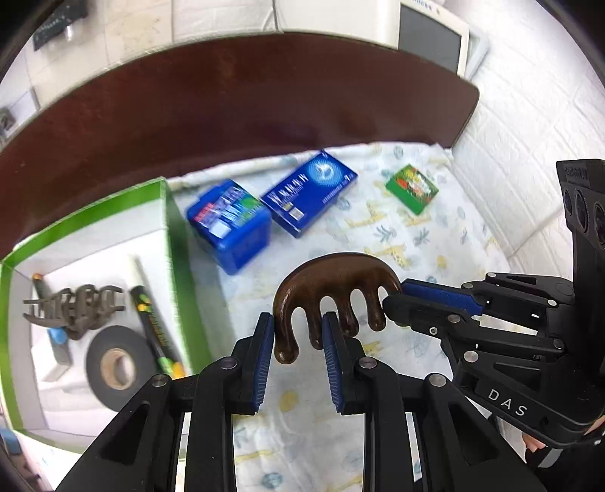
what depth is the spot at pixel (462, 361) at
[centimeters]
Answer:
About 7.2 cm
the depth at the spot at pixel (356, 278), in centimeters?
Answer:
About 14.0 cm
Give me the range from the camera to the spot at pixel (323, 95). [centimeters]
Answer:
About 20.3 cm
